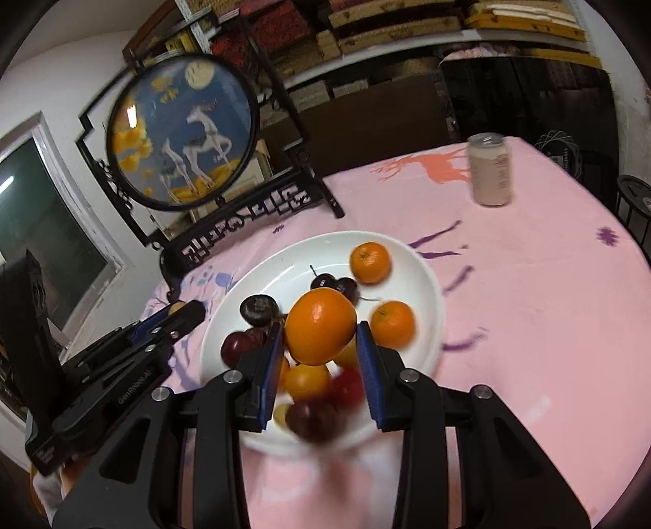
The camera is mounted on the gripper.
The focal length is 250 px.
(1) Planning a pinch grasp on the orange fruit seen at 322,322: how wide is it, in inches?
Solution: 1.6
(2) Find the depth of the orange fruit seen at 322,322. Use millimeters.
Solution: 116
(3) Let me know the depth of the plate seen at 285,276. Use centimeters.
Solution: 32.7
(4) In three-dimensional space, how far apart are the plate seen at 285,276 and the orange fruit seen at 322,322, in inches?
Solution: 8.5
